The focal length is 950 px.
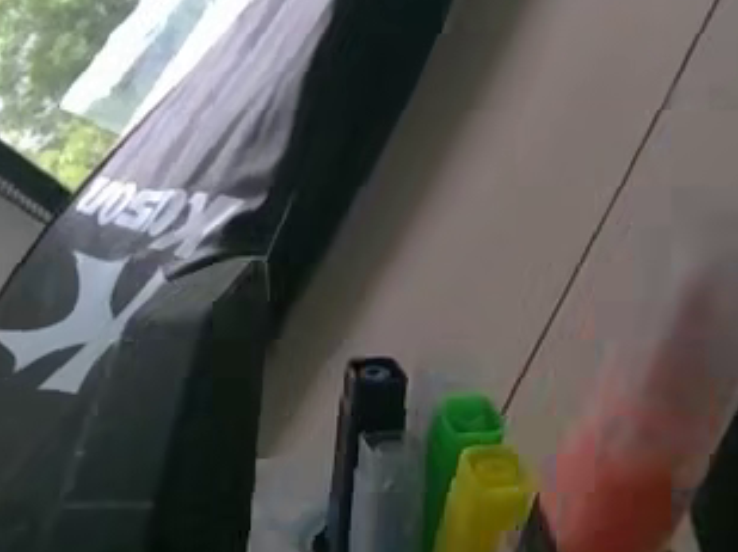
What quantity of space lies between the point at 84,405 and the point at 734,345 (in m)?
0.047

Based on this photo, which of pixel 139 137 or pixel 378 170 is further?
pixel 139 137

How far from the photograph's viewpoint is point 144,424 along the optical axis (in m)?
0.068

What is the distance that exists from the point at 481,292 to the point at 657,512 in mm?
239

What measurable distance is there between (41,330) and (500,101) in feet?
0.783

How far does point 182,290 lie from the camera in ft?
0.293

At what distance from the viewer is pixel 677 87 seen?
29.9cm

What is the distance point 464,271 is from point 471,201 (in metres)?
0.032

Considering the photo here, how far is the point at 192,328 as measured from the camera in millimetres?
78

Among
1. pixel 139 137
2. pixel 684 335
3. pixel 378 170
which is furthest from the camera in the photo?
pixel 139 137

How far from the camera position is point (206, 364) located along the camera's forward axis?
0.249 ft

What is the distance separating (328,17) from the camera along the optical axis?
0.388 m

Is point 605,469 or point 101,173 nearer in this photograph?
point 605,469

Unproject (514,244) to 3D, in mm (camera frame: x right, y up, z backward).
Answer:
(47, 10, -308)

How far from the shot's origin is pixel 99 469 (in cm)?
6.5

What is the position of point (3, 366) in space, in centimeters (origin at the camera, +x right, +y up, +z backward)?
(-17.5, -4.3, -45.3)

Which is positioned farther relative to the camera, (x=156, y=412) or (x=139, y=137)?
(x=139, y=137)

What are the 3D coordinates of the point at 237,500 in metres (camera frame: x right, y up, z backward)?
(-0.011, -0.019, -0.080)

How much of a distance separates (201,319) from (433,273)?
0.250 m

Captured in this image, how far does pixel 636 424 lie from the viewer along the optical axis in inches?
2.48

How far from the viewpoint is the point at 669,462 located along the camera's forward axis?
2.54 inches

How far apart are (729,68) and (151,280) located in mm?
232

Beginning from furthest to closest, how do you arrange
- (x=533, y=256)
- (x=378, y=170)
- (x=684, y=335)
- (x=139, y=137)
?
(x=139, y=137), (x=378, y=170), (x=533, y=256), (x=684, y=335)
